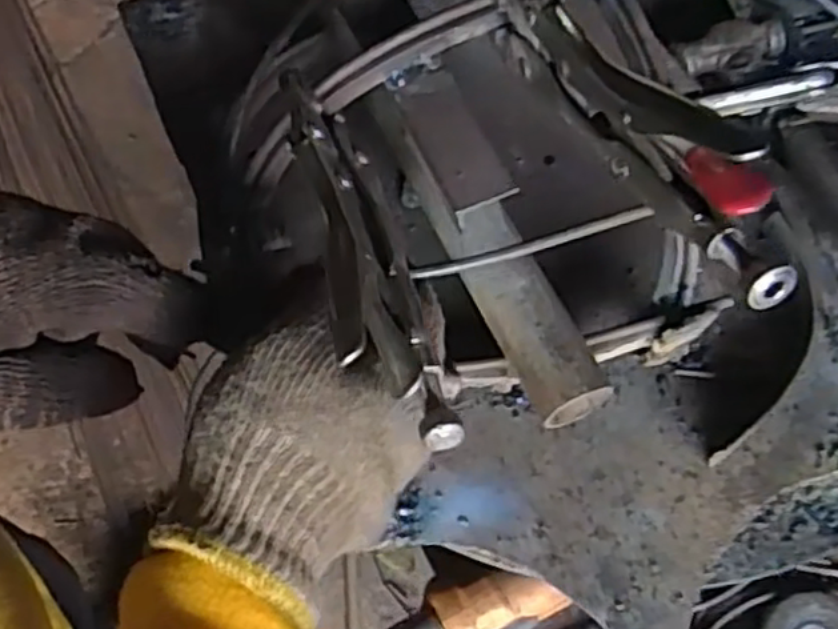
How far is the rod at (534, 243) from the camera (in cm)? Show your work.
Edges: (411, 277), (653, 212)
Actual span ≈ 9.9 cm
Span in the image = sqrt((653 - 411)^2 + (277 - 212)^2) = 251 px
Focal length ≈ 870 px
Distance = focal length * actual span / span in the image = 870 * 9.9 / 251 = 34.3 cm
